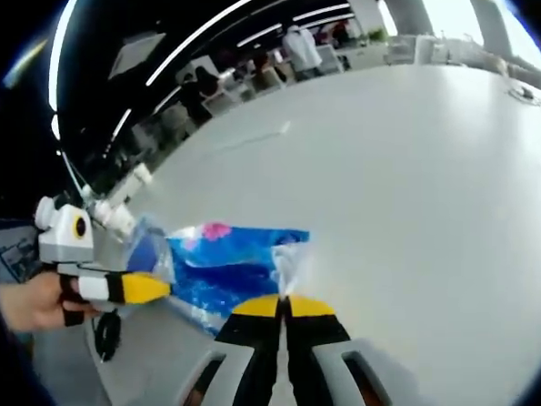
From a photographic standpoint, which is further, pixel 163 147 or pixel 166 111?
pixel 163 147

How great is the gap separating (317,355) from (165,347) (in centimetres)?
17.8

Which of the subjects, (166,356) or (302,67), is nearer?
(166,356)

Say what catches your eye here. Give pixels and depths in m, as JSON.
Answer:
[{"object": "tabletop", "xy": [417, 188], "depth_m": 0.140}]

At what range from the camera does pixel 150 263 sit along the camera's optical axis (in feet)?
0.77

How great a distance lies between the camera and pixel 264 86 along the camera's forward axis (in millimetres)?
2234

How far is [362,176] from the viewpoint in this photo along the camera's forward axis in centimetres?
18.5

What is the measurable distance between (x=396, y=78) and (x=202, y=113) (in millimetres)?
3394

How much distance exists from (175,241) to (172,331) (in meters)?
0.10

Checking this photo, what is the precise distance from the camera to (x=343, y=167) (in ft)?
0.69

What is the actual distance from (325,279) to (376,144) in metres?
0.18

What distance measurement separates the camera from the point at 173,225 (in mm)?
304

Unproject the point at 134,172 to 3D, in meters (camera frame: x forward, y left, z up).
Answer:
(0.691, 0.604, 0.140)

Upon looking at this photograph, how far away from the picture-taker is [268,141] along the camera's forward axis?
0.36m

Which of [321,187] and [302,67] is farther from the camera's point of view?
[302,67]

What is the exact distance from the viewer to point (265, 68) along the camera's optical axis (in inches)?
79.12

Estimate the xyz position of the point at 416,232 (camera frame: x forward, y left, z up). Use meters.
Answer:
(0.115, -0.112, -0.022)

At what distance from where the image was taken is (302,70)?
6.890 ft
